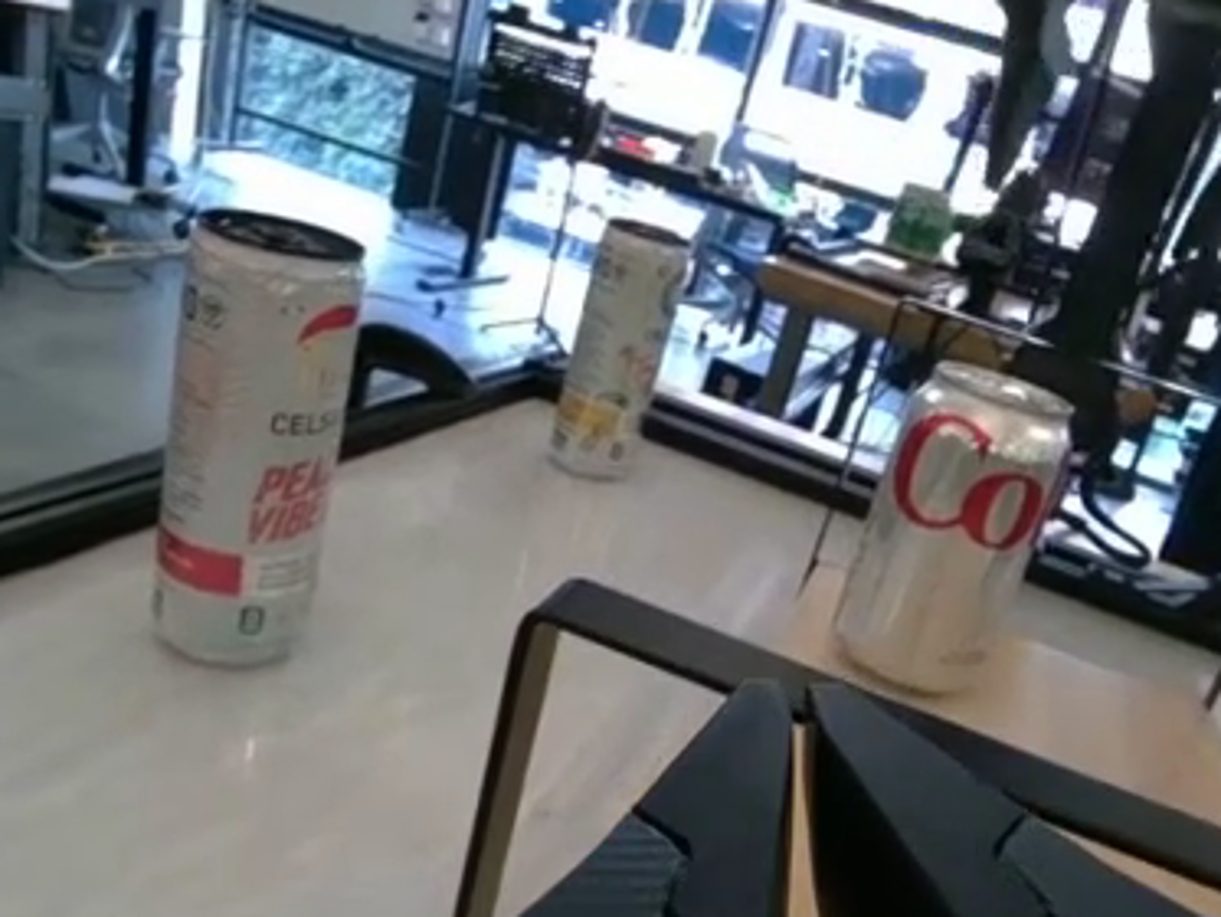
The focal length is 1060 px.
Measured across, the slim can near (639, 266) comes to 5.3 cm.
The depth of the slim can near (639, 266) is 63.9 cm.
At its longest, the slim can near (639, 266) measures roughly 16.2 cm.
